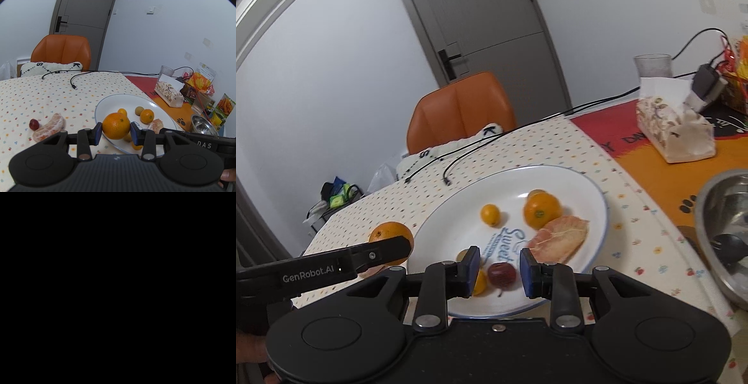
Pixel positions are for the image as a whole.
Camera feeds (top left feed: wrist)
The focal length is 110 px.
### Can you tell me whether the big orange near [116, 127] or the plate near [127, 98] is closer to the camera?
That would be the big orange.

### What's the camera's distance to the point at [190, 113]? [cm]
43.7 cm.

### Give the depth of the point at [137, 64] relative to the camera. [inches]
The point at [137, 64] sits about 44.3 in away.

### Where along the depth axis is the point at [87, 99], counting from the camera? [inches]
Depth: 12.9 in.

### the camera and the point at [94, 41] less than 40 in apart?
No.

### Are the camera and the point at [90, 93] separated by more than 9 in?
Yes.

